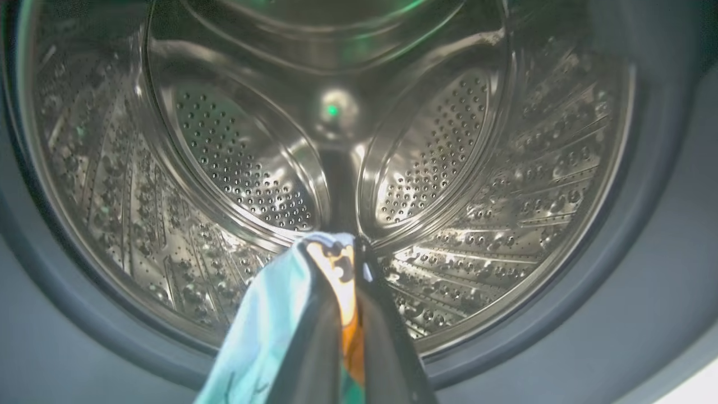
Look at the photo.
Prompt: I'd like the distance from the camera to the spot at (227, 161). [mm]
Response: I'd say 404 millimeters.

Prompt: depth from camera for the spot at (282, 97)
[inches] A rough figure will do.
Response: Roughly 15 inches.

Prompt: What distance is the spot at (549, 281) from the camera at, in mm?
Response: 185 millimeters or so.

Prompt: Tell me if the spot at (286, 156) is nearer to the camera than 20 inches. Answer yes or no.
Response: yes

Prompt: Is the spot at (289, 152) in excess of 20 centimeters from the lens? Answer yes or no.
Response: yes

